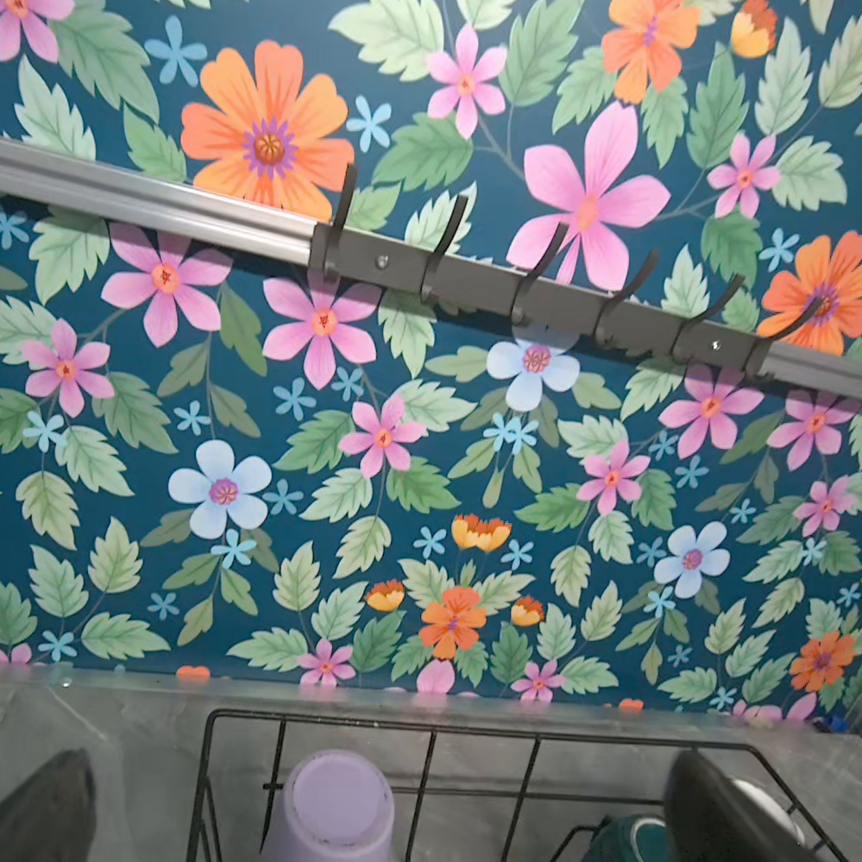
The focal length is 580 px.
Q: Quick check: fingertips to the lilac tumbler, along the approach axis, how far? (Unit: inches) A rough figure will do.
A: 4 inches.
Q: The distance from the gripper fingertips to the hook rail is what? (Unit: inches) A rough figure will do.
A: 16 inches.
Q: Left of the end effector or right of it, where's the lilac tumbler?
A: Left.
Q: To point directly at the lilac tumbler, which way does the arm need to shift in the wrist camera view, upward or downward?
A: Down.
